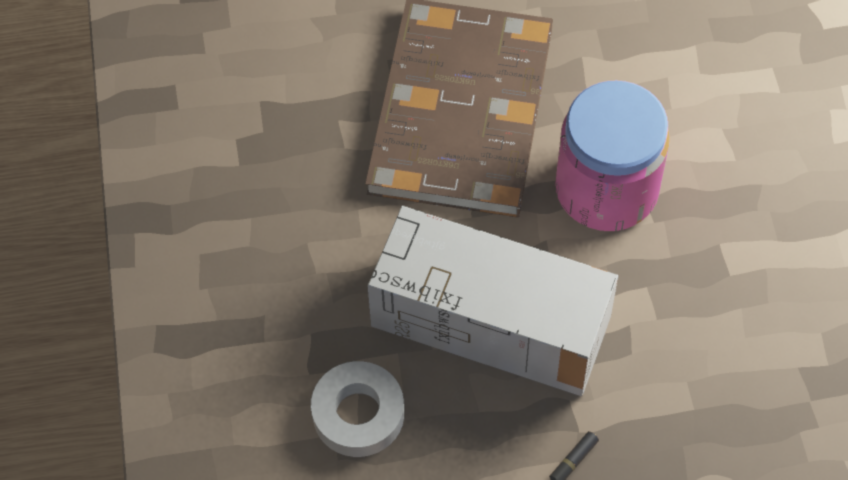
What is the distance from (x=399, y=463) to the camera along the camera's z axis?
4.356 ft

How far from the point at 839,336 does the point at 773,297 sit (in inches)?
2.17

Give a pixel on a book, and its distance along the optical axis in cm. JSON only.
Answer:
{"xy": [460, 108], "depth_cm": 144.1}

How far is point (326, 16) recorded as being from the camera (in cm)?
150.2

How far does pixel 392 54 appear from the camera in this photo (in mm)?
1485

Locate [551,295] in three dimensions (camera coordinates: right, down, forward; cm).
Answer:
(8.9, 3.9, 130.9)

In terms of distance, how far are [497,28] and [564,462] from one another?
1.183 feet

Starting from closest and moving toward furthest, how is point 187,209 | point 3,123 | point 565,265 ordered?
point 565,265, point 187,209, point 3,123

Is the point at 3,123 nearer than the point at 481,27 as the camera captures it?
No

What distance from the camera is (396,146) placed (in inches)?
56.16

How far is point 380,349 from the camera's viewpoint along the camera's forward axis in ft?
4.489

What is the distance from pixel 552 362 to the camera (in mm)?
1316

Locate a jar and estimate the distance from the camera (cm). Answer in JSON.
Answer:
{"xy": [612, 155], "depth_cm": 132.7}

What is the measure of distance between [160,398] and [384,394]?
16.3 cm

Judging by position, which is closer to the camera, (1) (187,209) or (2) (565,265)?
(2) (565,265)

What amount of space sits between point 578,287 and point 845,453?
8.79 inches

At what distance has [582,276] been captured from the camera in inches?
51.80

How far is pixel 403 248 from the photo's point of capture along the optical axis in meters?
1.328

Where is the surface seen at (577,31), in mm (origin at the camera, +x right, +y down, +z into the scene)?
(122, -165, 1493)
